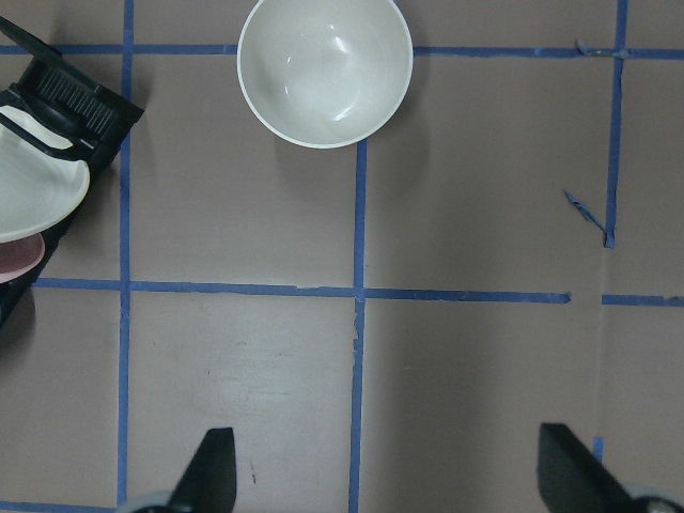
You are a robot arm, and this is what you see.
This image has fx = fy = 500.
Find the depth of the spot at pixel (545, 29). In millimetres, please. 479 mm.
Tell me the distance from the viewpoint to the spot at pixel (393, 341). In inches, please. 19.6 in, roughly.
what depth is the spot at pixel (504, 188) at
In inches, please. 19.2 in or so.
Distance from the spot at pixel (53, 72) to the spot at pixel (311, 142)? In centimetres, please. Estimated: 28.3 cm.
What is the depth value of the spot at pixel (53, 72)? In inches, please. Roughly 19.5 in from the viewpoint.
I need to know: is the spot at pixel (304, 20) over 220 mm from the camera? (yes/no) Yes.
